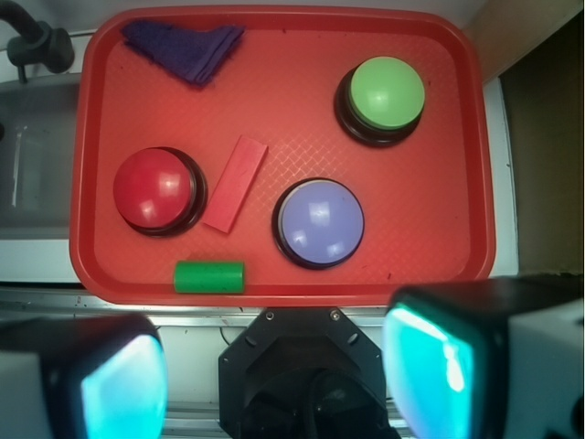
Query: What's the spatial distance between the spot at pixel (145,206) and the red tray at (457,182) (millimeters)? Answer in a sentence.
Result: Measured point to point, the spot at pixel (145,206) and the red tray at (457,182) are 306 mm apart.
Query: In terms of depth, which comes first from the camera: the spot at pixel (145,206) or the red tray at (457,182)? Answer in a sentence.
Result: From the camera's viewpoint, the closer of the spot at pixel (145,206) and the red tray at (457,182) is the spot at pixel (145,206).
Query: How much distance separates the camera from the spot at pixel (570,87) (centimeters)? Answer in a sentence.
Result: From the lens, the spot at pixel (570,87) is about 23.9 cm away.
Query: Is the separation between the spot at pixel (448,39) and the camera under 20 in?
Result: yes
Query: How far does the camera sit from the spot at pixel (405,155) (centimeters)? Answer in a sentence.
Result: The depth of the spot at pixel (405,155) is 30.8 cm.
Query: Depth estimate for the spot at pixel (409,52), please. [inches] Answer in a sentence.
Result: The z-distance from the camera to the spot at pixel (409,52) is 12.5 in.
